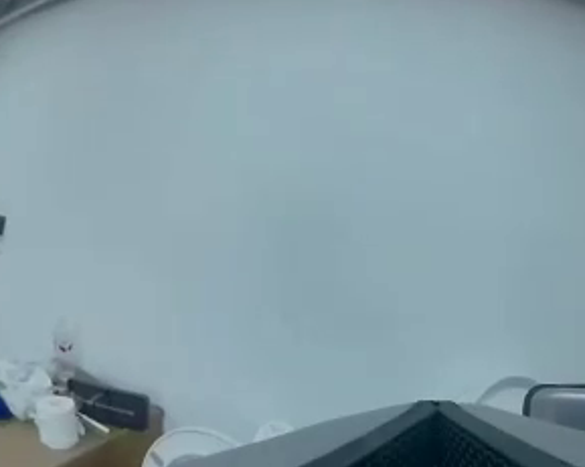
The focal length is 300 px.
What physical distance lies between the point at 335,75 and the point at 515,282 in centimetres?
88.1

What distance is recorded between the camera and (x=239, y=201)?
100.0cm

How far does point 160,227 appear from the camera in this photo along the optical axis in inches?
42.70

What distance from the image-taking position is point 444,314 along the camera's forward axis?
2.460 ft

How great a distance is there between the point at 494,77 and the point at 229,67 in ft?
3.076

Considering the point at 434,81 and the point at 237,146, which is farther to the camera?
the point at 237,146

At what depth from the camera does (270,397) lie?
0.880m

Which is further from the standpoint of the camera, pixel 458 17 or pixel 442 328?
pixel 458 17

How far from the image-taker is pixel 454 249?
0.766m

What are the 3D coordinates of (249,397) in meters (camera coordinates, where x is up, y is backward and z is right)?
(-0.479, -0.900, -0.154)

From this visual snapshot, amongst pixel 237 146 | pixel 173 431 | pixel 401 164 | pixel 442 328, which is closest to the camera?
pixel 173 431

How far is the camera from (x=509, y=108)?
772 millimetres

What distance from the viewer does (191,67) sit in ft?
3.895

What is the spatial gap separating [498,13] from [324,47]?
0.674m

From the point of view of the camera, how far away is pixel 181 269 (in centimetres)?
103.2

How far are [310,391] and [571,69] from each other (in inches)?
55.84

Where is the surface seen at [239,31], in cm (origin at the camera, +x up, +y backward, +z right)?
(76.7, -115.2, -25.5)

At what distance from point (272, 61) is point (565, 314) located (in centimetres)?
129.6

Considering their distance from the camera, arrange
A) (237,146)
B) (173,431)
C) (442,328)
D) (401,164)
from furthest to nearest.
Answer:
(237,146) → (401,164) → (442,328) → (173,431)

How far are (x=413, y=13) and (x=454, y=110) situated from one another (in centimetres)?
44.8

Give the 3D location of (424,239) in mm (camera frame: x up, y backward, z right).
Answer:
(-15, -799, 359)

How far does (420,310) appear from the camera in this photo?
77.4 centimetres

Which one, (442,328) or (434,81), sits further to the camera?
(434,81)
